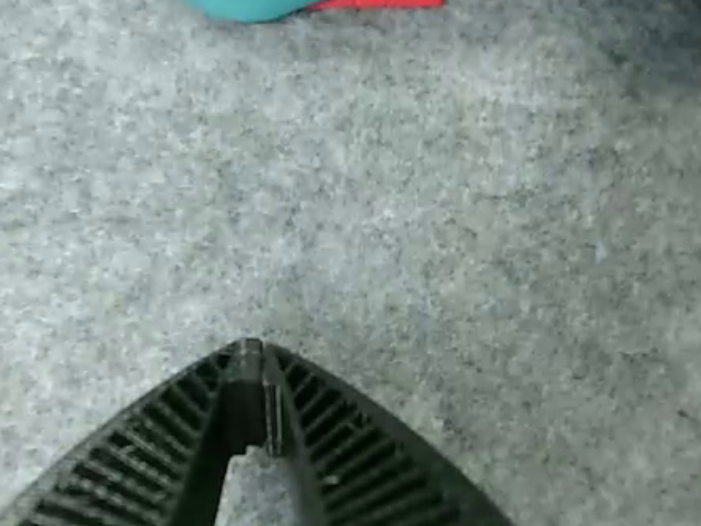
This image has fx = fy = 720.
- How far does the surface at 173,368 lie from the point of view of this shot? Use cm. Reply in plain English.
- Measured from the camera, the surface at 173,368 is 13.3 cm away.
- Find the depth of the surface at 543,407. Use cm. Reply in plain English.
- By my estimate, the surface at 543,407 is 13.8 cm from the camera.
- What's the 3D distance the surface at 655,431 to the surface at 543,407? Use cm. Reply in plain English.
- The Euclidean distance from the surface at 655,431 to the surface at 543,407 measures 2.1 cm.
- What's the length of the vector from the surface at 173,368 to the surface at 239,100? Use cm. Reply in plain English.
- As the crow flies, the surface at 173,368 to the surface at 239,100 is 5.3 cm.
